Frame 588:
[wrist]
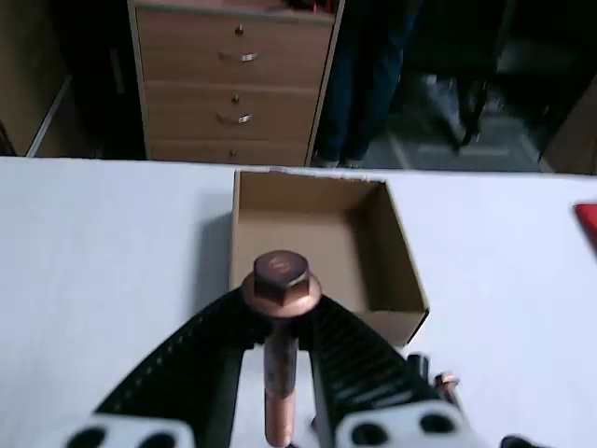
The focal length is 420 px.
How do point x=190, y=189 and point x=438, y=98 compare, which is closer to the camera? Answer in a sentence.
Point x=190, y=189 is closer to the camera.
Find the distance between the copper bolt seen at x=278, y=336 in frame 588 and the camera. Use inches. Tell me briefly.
Roughly 5 inches.
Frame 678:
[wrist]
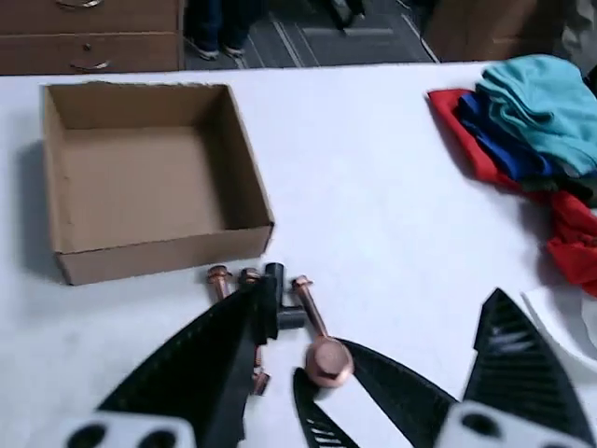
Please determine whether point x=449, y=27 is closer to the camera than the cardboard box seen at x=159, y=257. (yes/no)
no
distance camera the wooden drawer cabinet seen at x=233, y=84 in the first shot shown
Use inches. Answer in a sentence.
I'd estimate 46 inches.
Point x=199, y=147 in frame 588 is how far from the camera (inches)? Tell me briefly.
Approximately 52 inches.
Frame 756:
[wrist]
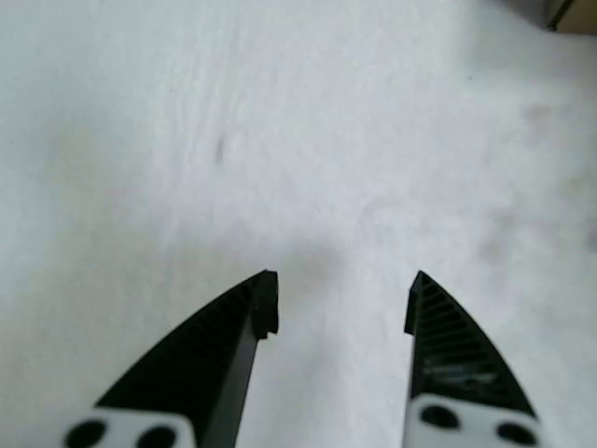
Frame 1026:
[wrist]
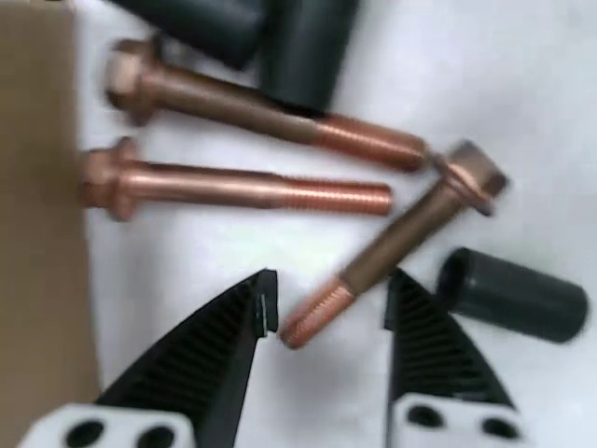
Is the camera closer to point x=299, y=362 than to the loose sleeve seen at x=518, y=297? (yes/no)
no
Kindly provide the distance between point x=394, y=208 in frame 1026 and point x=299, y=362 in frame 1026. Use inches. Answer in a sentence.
That's roughly 2 inches.
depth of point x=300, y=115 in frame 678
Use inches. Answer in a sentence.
I'd estimate 18 inches.
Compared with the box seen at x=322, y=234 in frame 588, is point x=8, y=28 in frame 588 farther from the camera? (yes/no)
yes
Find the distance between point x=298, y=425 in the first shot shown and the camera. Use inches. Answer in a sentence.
It's roughly 12 inches from the lens.
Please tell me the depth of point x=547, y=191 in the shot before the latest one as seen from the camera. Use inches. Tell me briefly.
Estimated at 6 inches.
